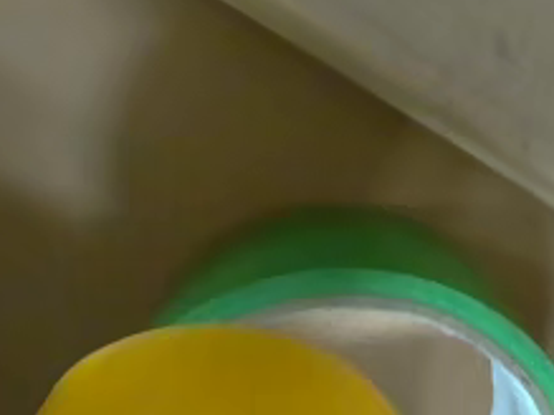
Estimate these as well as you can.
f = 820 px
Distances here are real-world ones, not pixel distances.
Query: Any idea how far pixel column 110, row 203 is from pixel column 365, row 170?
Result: 2.1 inches.
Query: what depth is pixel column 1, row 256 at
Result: 7.0 inches.
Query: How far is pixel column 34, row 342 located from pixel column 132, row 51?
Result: 2.6 inches.
